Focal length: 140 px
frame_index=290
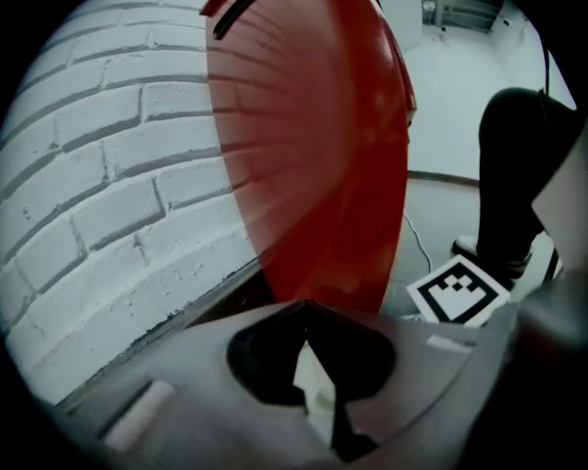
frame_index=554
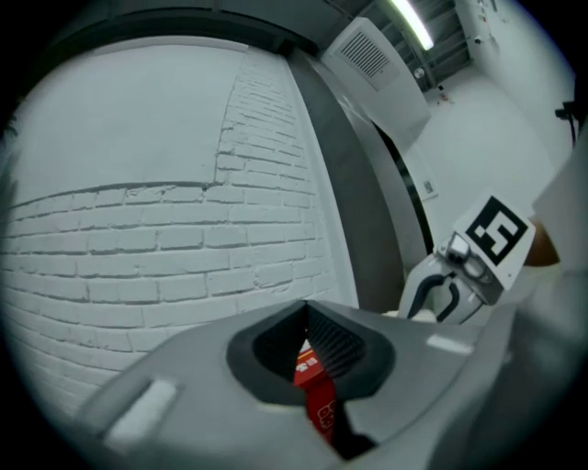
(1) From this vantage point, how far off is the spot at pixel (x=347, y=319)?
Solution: around 6.5 cm
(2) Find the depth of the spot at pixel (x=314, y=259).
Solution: around 48.2 cm
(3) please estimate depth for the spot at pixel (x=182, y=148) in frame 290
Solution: around 13.7 cm
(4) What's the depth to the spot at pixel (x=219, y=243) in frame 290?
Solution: around 20.9 cm
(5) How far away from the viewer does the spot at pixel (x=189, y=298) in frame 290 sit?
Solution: around 17.4 cm
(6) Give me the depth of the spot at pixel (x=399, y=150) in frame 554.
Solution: around 210.1 cm
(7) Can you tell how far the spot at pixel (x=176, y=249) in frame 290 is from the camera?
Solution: around 15.6 cm
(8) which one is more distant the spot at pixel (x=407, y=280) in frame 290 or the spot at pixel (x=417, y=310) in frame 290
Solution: the spot at pixel (x=407, y=280) in frame 290
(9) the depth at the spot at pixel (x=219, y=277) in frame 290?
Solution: around 21.5 cm
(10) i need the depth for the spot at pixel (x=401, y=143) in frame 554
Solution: around 199.5 cm
